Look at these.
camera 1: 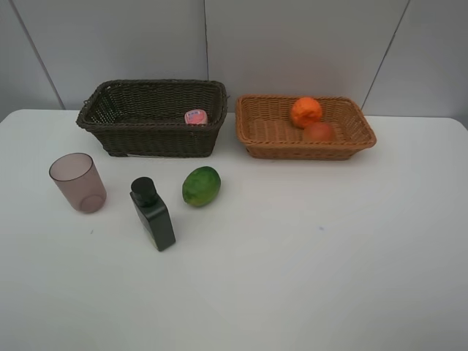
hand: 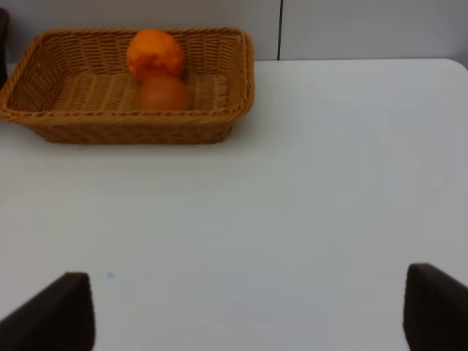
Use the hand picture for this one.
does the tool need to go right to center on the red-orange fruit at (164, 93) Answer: No
